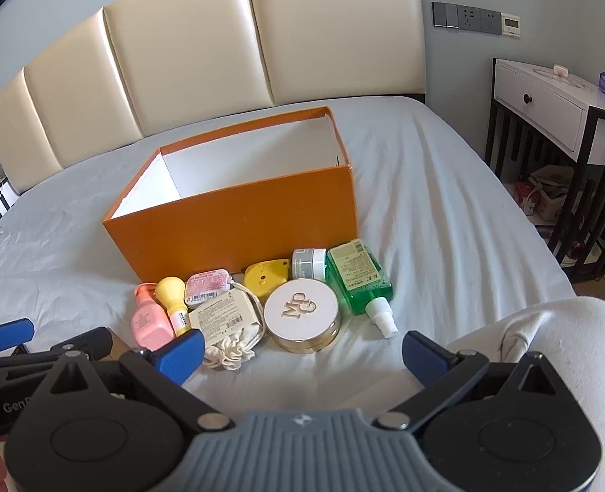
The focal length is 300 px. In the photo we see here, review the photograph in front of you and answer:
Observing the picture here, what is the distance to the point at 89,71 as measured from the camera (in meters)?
0.666

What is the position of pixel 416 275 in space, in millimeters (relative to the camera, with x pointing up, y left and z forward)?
(-28, -113, 286)

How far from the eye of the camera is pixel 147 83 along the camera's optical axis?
0.723m

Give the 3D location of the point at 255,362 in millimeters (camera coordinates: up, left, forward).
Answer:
(-103, 42, 254)

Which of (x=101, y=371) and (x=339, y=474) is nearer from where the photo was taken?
(x=339, y=474)

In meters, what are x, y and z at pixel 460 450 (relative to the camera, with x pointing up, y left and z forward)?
(-0.038, -0.030, 0.042)

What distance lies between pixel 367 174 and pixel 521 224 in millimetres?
232

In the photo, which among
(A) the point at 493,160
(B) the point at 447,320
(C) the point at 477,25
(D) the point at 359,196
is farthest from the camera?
(A) the point at 493,160

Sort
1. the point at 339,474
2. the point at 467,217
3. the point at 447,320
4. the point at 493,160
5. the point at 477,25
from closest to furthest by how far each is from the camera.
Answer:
the point at 339,474 < the point at 447,320 < the point at 467,217 < the point at 477,25 < the point at 493,160

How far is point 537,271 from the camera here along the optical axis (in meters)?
0.254

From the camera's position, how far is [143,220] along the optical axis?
287mm

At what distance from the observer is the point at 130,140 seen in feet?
2.770

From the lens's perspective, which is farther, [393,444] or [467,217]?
[467,217]

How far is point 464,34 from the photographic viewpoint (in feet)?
2.123

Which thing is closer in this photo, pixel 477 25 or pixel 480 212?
pixel 480 212

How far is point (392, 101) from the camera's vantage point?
27.67 inches

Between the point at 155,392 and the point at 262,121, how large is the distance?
41.4 centimetres

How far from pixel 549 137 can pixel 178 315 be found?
0.818 metres

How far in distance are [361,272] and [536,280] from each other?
191 mm

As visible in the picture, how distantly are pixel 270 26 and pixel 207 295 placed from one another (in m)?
0.691

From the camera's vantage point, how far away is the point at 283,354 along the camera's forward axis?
25.7 cm

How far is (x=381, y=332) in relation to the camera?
244 mm

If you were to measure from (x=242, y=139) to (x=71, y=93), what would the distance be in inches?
32.03
